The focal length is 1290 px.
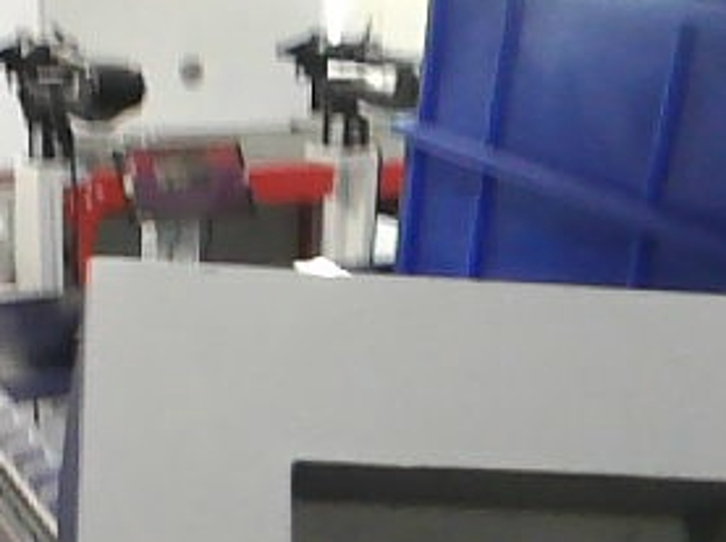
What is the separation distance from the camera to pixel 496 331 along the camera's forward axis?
0.404 feet

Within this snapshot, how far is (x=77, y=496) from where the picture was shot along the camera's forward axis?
0.11 metres

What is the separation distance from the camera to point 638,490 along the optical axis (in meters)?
0.13

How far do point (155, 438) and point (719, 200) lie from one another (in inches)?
30.89

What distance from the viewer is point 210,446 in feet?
0.36

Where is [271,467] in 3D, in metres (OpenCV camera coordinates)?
(-0.008, 0.017, 0.111)

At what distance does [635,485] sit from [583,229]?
0.81 metres

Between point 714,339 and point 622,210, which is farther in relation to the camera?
point 622,210

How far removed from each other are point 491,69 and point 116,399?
0.89m

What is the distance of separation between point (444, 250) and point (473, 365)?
2.902 ft

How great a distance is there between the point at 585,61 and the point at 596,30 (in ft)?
0.07

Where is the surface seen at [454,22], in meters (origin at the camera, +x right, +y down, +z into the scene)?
(0.066, -0.183, 0.993)

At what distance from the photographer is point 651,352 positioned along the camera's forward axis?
0.13 m

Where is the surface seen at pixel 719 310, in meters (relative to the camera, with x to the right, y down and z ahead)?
(0.037, 0.004, 0.144)

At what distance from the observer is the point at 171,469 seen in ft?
0.35

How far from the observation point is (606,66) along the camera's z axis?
0.93 metres

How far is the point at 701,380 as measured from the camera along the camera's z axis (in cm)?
12.6

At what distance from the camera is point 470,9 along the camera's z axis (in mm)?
991
